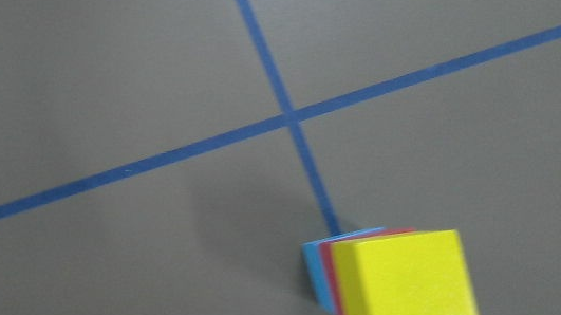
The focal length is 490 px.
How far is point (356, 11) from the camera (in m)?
0.407
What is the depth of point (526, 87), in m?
0.401
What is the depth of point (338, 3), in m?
0.408
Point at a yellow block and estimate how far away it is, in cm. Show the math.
Pixel: (405, 284)
Endpoints: (341, 297), (469, 278)
Span in pixels = sqrt((469 - 341)^2 + (297 - 278)^2) = 129 px
True span ≈ 6.7 cm
Distance from the camera = focal length * true span / span in pixels = 490 * 6.7 / 129 = 25.4 cm
